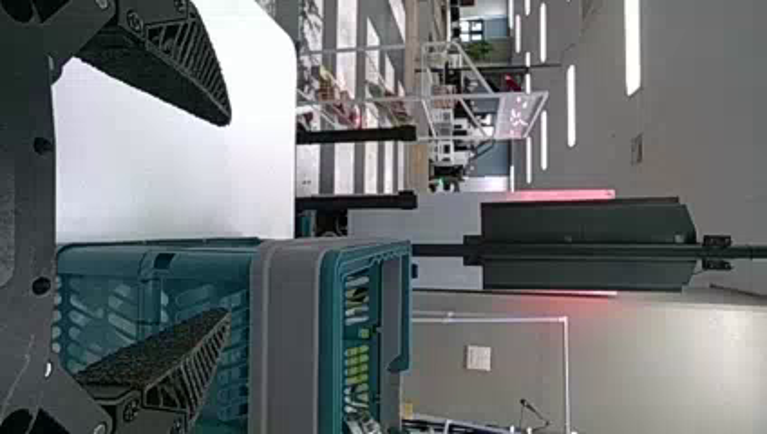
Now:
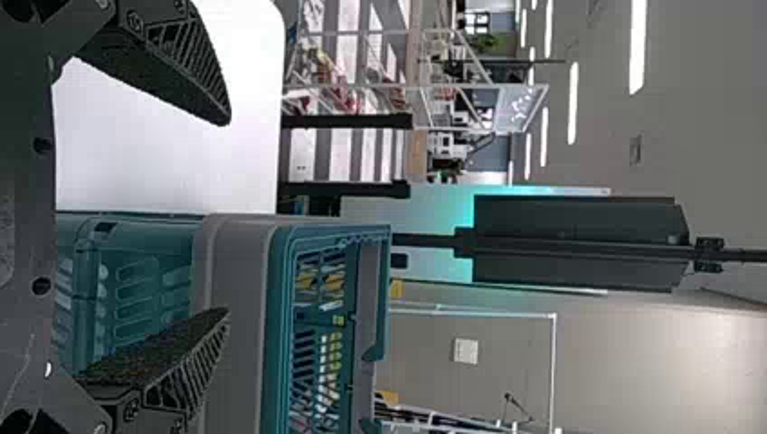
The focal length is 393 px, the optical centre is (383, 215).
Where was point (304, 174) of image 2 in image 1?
[310, 188]
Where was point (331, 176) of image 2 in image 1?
[336, 189]
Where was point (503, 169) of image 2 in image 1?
[505, 173]
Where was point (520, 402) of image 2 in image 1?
[535, 407]
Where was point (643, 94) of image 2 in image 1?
[641, 96]
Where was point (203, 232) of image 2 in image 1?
[259, 259]
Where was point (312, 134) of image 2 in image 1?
[315, 149]
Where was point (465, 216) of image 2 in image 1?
[472, 223]
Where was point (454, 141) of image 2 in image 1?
[455, 148]
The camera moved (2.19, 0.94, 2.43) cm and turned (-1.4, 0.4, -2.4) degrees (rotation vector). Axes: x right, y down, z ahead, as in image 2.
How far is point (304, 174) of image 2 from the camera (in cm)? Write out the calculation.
Match in image 1: (310, 188)
Lens distortion: small
Without the rotation = (310, 188) rotated by (1.4, -0.4, 2.4) degrees = (308, 175)
Parallax in x = 308 - 304 = 4 px, too small to triangulate
Estimated depth ≈ 267.3 cm
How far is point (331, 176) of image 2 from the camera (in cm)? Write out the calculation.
Match in image 1: (336, 189)
Lens distortion: small
Without the rotation = (336, 189) rotated by (1.4, -0.4, 2.4) degrees = (334, 177)
Parallax in x = 334 - 331 = 3 px, too small to triangulate
Estimated depth ≈ 313.3 cm
